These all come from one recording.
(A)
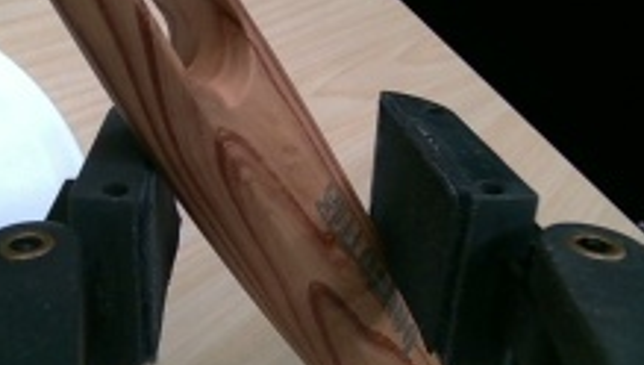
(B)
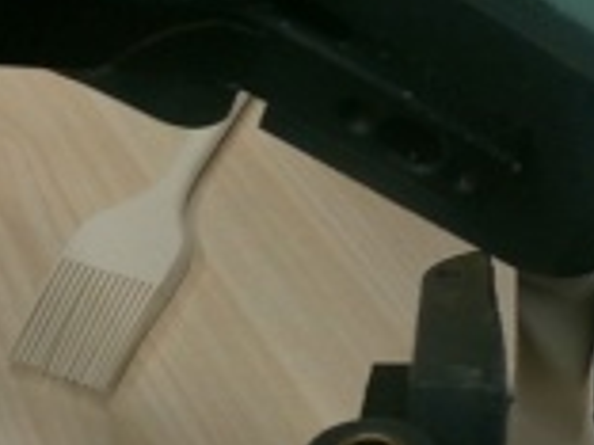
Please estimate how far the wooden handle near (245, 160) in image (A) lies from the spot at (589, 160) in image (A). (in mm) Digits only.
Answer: 929
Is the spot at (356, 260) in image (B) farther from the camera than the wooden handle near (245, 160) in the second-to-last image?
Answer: yes
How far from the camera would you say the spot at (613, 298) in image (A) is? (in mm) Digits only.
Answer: 71
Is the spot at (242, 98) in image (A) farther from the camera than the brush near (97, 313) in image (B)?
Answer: no
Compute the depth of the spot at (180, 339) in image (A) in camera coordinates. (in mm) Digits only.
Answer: 227
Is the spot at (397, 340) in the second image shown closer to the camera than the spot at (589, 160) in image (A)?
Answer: yes
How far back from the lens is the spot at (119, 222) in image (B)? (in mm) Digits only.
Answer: 235
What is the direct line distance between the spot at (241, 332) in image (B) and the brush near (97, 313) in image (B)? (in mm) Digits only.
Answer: 37
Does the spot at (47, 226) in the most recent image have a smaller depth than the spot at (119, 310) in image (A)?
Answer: no
